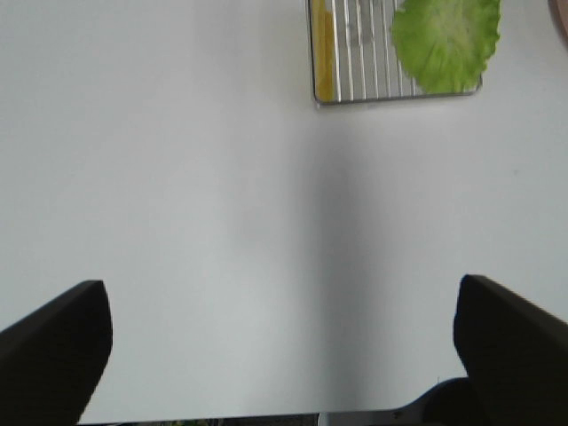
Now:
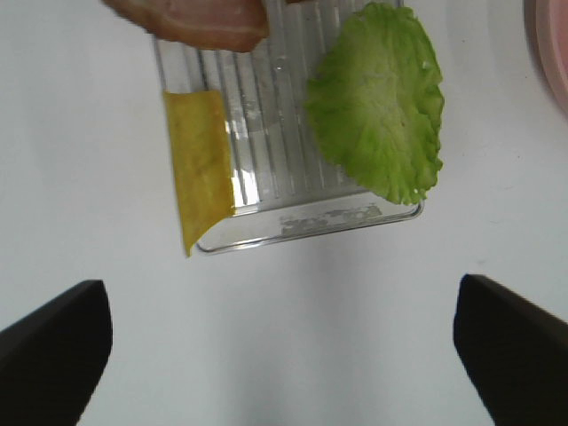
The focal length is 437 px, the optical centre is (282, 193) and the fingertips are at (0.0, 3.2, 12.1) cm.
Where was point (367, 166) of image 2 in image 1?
[435, 76]
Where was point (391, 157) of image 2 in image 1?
[455, 63]
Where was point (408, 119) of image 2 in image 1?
[472, 22]
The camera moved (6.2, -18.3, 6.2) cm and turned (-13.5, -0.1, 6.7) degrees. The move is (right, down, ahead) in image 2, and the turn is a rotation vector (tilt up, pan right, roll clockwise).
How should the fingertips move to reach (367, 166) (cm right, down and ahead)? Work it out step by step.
Same point in image 1: (435, 76)
Lens distortion: small
With the camera's turn undone = (435, 76) rotated by (13.5, 0.1, -6.7) degrees = (429, -64)
Shift in y = -64 - 166 = -230 px
Pixels from centre = -64 - 193 = -257 px
Depth = (focal length * move down - pixels from centre * move ahead) / shift = (437 * (-18.3) - (-257) * 6.2) / (-230) = (-7997.1 - (-1593.4)) / (-230) = -6403.7 / (-230) = 27.8 cm
Right of the camera = (x - centre x) * depth / focal length = (367 - 282) * 27.8 / 437 = 5.4 cm
Down from the camera = (y - centre y) * depth / focal length = (166 - 193) * 27.8 / 437 = -1.7 cm
From the fingertips = (right, down, depth) - fingertips = (5.4, -1.7, 27.8) - (0.0, 3.2, 12.1) = (5.4, -4.9, 15.7) cm
If I closed now, would that point be between the fingertips? no
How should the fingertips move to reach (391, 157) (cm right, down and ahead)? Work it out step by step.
Same point in image 1: (455, 63)
Lens distortion: small
With the camera's turn undone = (455, 63) rotated by (13.5, 0.1, -6.7) degrees = (451, -83)
Shift in y = -83 - 157 = -240 px
Pixels from centre = -83 - 193 = -276 px
Depth = (focal length * move down - pixels from centre * move ahead) / shift = (437 * (-18.3) - (-276) * 6.2) / (-240) = (-7997.1 - (-1711.2)) / (-240) = -6285.9 / (-240) = 26.2 cm
Right of the camera = (x - centre x) * depth / focal length = (391 - 282) * 26.2 / 437 = 6.5 cm
Down from the camera = (y - centre y) * depth / focal length = (157 - 193) * 26.2 / 437 = -2.2 cm
From the fingertips = (right, down, depth) - fingertips = (6.5, -2.2, 26.2) - (0.0, 3.2, 12.1) = (6.5, -5.4, 14.1) cm
If I closed now, would that point be between the fingertips? no
